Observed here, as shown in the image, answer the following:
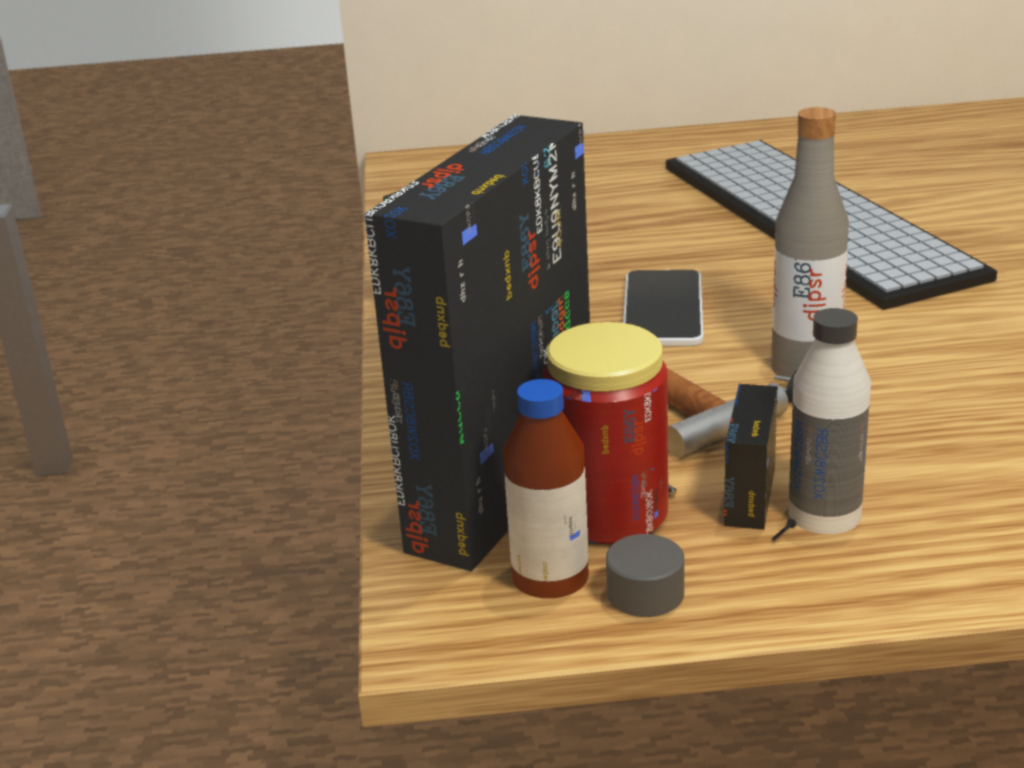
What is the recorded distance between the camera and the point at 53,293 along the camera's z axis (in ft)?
12.004

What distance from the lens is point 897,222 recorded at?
1497mm

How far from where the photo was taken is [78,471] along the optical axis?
2.892 metres

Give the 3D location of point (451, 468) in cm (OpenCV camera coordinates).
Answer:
(-4.2, 5.8, 99.9)

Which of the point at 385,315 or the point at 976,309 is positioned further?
the point at 976,309

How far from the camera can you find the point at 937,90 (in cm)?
185.5

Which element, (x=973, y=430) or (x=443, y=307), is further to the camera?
(x=973, y=430)

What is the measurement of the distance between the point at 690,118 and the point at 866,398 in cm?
90.5

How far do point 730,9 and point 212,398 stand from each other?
5.574 ft

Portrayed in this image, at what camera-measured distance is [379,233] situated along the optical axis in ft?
3.064

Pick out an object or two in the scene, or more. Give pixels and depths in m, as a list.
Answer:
- bottle (808, 243): 1.187 m
- keyboard (876, 233): 1.476 m

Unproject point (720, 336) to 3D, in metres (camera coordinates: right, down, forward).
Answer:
(0.192, -0.044, 1.334)

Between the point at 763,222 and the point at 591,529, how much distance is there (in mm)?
593

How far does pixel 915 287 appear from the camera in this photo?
1.368 metres

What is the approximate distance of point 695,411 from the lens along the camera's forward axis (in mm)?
1188

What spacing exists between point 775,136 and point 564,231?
803 mm

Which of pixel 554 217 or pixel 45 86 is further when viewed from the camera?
pixel 45 86

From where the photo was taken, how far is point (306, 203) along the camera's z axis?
13.456 ft
